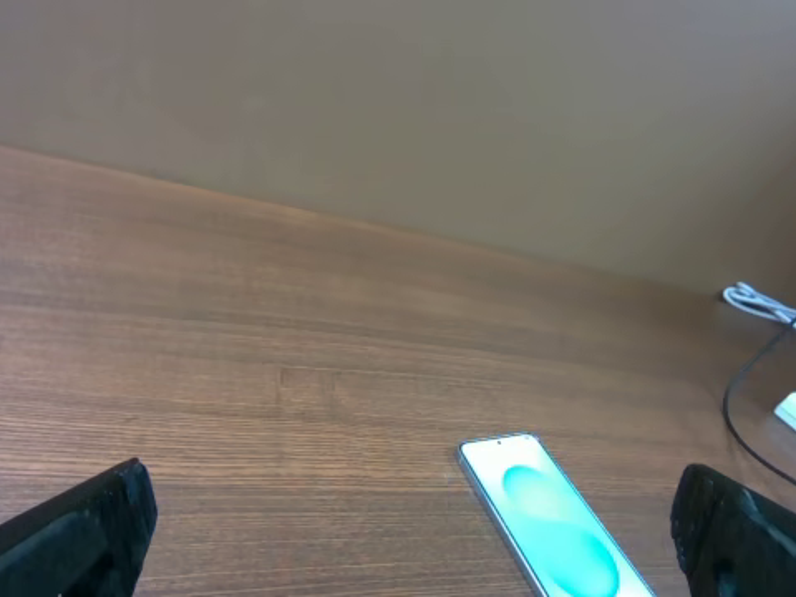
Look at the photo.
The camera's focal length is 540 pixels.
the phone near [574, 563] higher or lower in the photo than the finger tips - Lower.
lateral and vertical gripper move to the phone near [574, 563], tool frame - Right: 0.089 m and down: 0.200 m.
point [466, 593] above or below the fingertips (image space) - Below.
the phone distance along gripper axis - 0.140 m.
